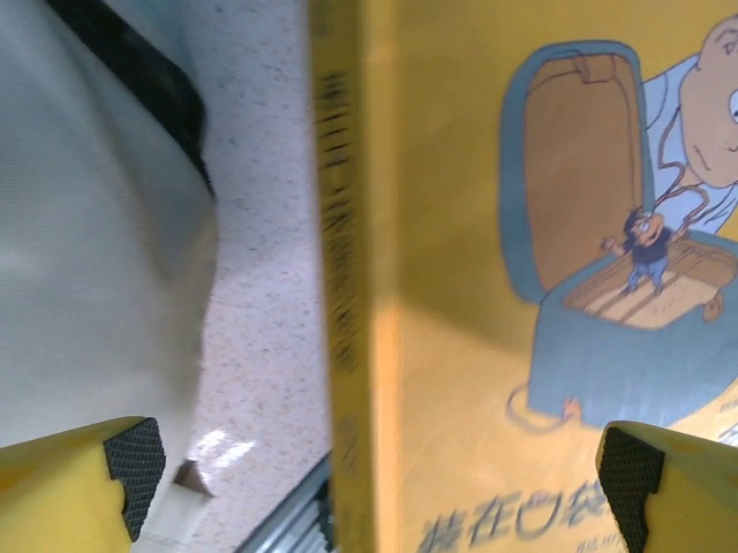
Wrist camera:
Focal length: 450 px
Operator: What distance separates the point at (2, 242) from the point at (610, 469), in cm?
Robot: 16.1 cm
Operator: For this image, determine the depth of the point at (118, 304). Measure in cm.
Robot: 15.1 cm
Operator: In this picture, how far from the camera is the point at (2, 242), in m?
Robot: 0.123 m
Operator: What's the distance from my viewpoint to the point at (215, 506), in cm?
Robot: 30.7 cm
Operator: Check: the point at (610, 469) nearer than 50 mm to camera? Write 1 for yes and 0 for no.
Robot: 0
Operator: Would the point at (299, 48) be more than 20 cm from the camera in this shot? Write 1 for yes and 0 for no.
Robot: 1
